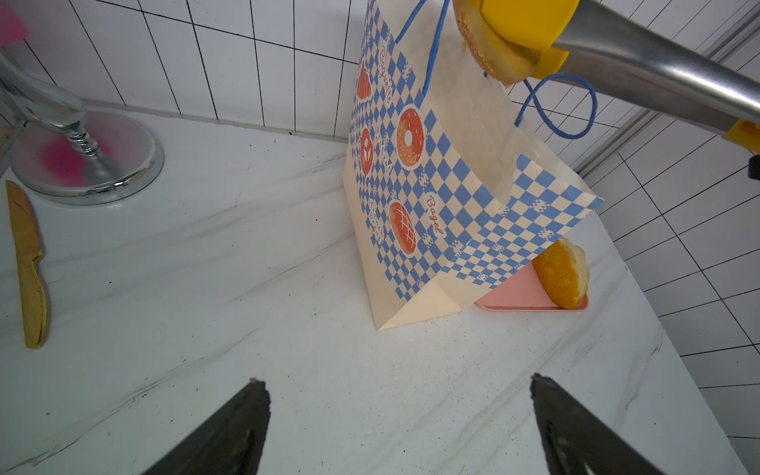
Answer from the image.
In the wrist camera's image, what's the vertical gap between the paper bag at pixel column 463, row 195 and the gripper's pointing direction in cm? Roughly is fine.

Up 3 cm

On which side, left or right, of the fingers is the paper bag at pixel column 463, row 195?

Right

how far ahead of the gripper tips is the paper bag at pixel column 463, row 195 along its axis
(Unit: cm) Roughly is fine.

11 cm

